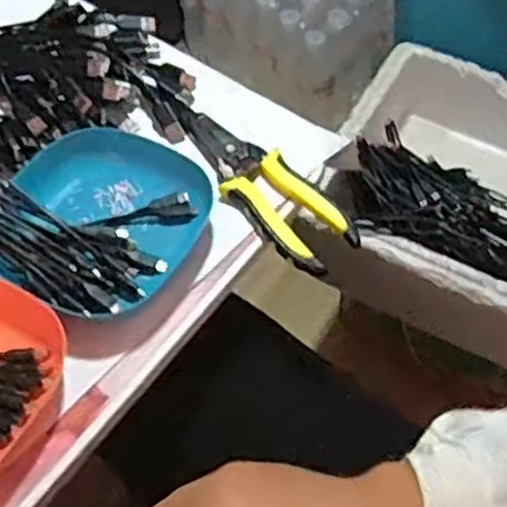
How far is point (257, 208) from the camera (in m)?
0.547
